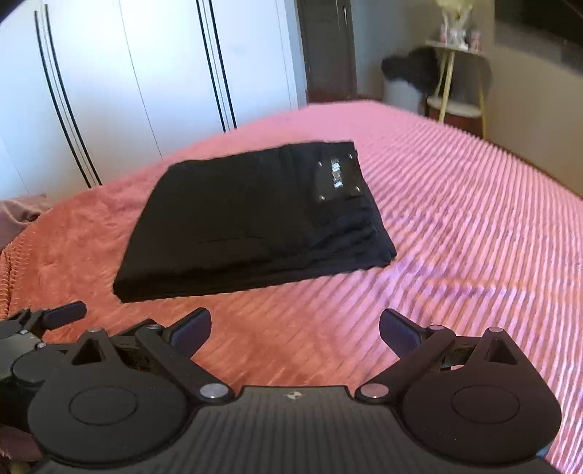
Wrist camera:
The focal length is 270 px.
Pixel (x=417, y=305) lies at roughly 0.250 meters from the camera.
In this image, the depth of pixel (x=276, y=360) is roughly 0.231 meters.
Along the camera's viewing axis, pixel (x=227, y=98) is 1.202 meters out.
